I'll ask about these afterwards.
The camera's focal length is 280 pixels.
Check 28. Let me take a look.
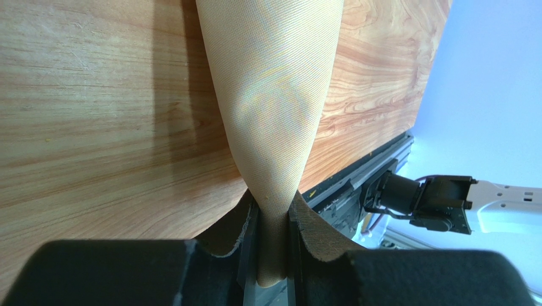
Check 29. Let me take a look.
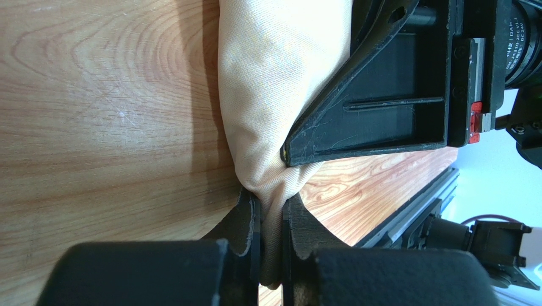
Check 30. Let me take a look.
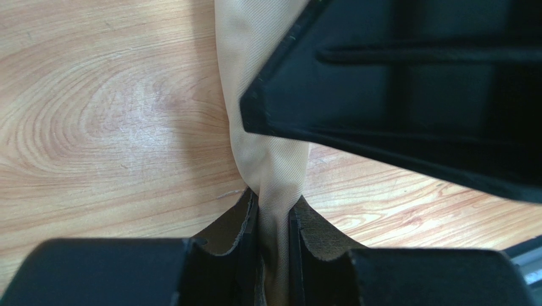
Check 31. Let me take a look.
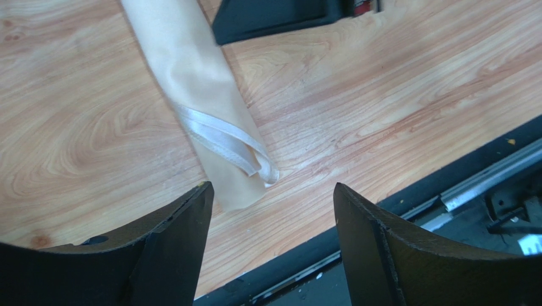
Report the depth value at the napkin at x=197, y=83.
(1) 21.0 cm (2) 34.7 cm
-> (1)
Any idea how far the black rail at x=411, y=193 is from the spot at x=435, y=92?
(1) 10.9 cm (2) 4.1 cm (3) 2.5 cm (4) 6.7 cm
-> (1)
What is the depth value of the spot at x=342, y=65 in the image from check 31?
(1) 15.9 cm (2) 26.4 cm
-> (2)
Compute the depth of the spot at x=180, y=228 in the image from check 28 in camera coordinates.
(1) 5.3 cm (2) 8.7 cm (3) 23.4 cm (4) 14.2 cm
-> (4)
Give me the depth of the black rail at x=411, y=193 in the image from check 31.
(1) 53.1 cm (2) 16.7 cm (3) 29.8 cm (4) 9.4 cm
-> (3)
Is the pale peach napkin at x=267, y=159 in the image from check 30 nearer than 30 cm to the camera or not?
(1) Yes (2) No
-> (1)
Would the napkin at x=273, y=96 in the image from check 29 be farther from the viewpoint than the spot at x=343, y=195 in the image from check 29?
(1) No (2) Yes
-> (1)
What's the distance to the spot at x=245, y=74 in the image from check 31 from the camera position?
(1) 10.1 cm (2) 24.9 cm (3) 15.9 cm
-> (2)
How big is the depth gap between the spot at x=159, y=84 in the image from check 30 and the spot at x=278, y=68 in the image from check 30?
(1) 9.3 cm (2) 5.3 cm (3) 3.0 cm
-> (2)
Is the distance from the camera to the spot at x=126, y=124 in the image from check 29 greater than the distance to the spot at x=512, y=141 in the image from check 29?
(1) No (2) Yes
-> (1)
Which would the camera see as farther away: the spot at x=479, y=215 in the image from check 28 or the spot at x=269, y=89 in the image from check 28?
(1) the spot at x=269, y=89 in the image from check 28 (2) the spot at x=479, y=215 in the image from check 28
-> (2)
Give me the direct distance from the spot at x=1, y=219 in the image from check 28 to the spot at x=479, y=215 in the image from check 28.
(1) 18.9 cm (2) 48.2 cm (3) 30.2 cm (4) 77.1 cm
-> (2)
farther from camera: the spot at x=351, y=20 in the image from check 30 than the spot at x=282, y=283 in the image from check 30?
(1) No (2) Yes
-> (1)
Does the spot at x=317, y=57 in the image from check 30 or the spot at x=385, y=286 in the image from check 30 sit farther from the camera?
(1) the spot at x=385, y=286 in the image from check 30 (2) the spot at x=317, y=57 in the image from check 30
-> (2)
